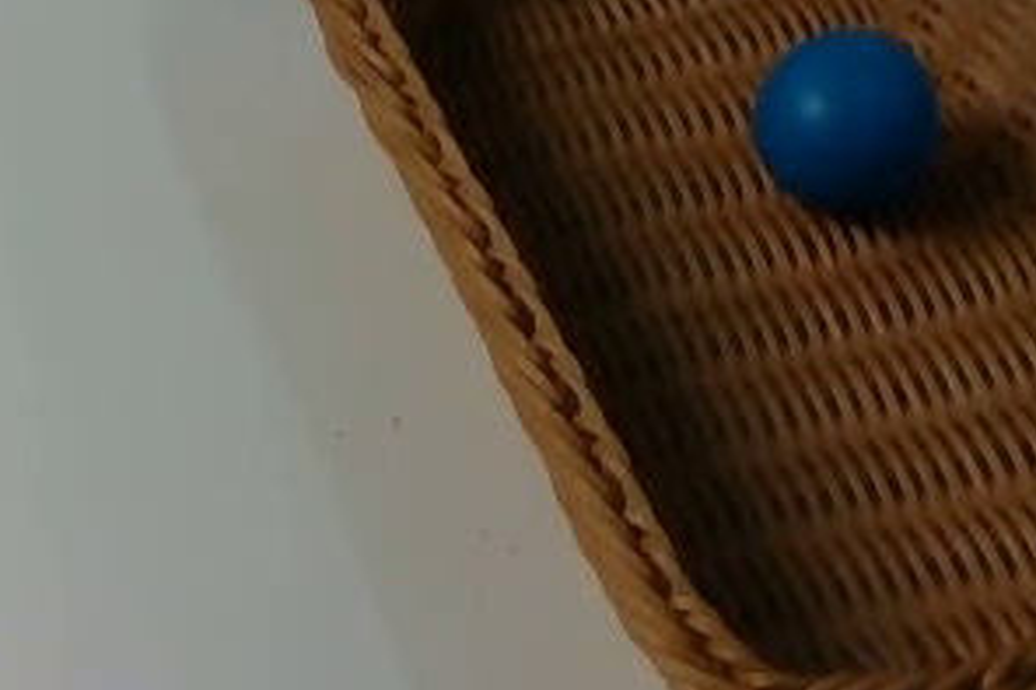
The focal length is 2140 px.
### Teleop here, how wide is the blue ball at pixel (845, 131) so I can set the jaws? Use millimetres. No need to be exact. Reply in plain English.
Around 42mm across.

